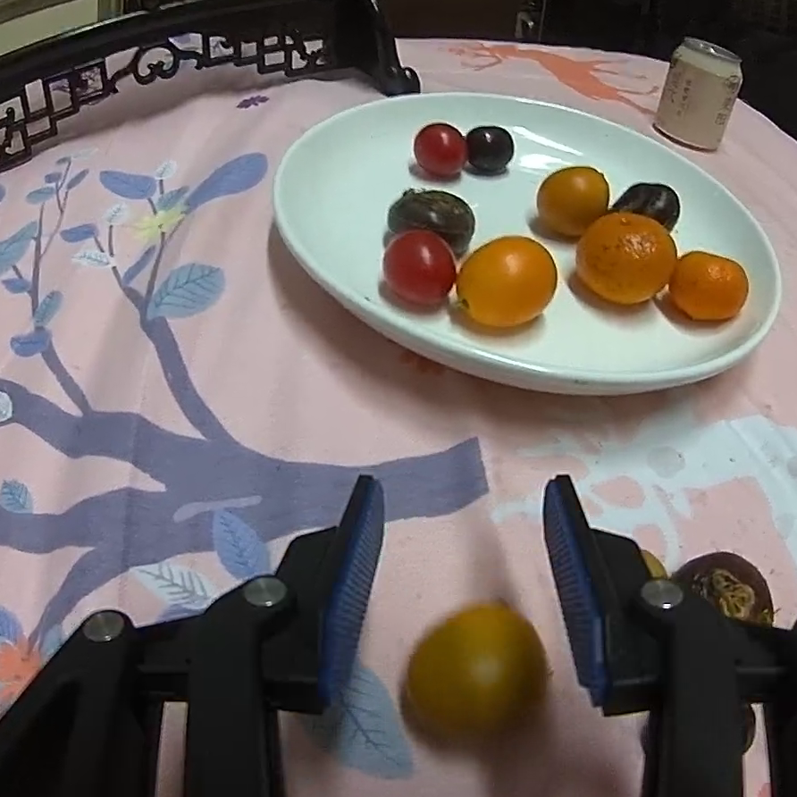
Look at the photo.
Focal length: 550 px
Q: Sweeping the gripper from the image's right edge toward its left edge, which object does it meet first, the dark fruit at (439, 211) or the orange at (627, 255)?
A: The orange.
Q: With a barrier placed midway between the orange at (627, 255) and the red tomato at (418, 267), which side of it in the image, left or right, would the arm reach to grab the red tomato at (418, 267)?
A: Left.
